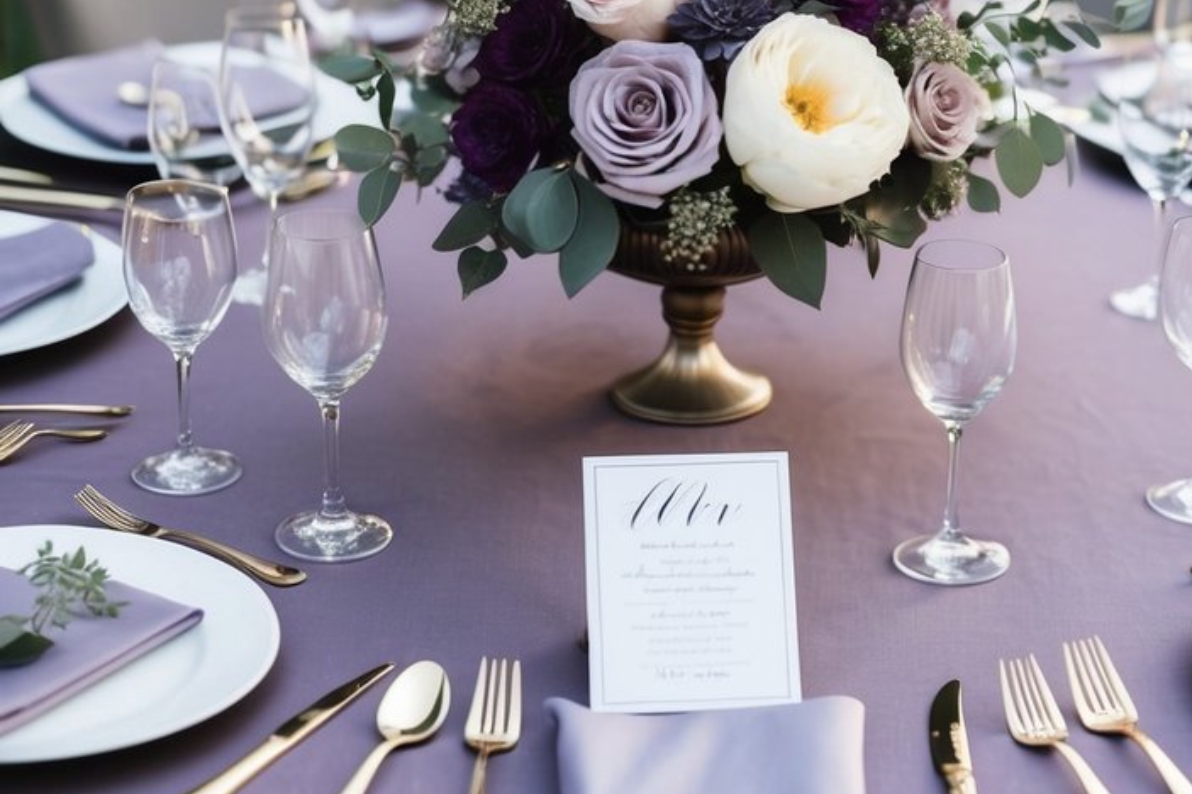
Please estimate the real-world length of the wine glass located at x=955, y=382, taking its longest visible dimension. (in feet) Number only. 0.6
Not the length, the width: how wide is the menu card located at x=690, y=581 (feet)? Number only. 0.4
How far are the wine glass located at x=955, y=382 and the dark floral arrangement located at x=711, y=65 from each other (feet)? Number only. 0.7
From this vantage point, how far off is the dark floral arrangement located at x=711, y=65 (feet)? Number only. 6.4
